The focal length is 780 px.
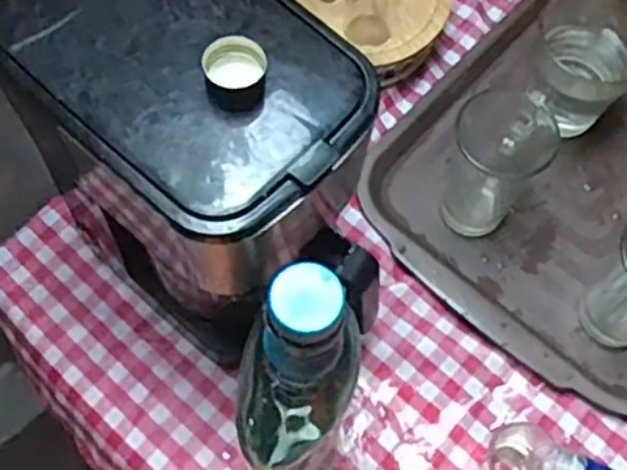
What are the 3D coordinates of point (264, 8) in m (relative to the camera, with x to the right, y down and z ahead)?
(-0.026, -0.119, 0.408)

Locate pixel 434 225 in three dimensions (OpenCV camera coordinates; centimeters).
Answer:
(9.7, -0.8, 62.8)

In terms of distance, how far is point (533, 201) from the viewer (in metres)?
0.65

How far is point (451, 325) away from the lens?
1.953 feet

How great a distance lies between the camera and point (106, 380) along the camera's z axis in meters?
0.58

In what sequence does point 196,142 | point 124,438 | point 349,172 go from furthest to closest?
point 349,172, point 124,438, point 196,142

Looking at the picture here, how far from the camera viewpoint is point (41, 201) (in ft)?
2.01

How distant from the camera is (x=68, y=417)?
58.8 centimetres

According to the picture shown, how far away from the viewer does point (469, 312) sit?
590 millimetres

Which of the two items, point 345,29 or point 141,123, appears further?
point 345,29

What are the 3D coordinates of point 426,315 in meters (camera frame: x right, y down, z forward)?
(0.087, 0.062, 0.599)

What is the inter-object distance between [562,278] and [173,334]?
1.011 feet

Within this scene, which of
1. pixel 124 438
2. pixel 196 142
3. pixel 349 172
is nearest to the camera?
pixel 196 142

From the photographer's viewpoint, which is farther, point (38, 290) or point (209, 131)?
point (38, 290)

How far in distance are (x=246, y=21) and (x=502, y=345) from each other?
0.32m

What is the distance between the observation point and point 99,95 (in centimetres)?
38.0

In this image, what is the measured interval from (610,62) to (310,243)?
327 mm

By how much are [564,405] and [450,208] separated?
0.579 ft

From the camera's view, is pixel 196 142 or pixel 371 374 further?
pixel 371 374

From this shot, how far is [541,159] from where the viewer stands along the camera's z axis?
58.7cm

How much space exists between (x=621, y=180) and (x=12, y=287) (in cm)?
50.2

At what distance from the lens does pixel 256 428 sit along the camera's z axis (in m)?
0.39

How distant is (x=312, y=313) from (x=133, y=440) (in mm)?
308
